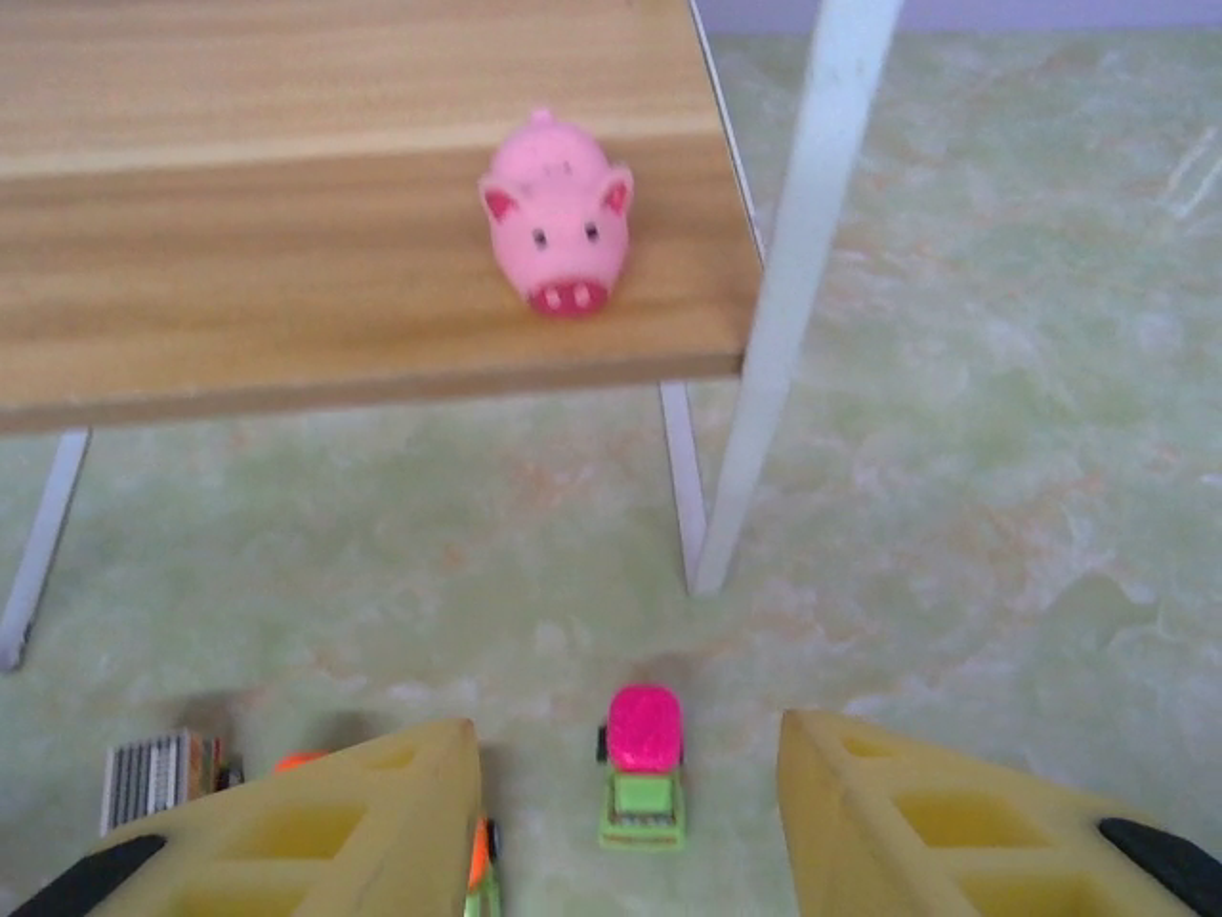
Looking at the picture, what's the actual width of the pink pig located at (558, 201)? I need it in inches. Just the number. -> 1.6
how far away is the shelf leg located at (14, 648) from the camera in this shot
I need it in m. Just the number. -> 0.296
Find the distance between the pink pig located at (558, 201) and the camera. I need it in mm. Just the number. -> 161
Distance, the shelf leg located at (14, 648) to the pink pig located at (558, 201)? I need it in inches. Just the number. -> 11.7
